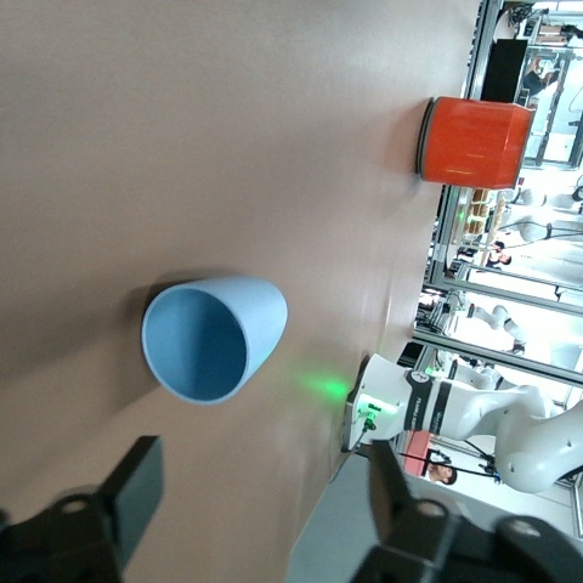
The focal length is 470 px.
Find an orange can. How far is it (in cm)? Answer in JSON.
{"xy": [474, 142], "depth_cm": 95.1}
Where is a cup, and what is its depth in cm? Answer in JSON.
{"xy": [213, 339], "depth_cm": 36.8}
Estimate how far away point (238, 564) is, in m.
0.586
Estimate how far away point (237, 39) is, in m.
0.332
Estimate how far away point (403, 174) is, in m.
0.934
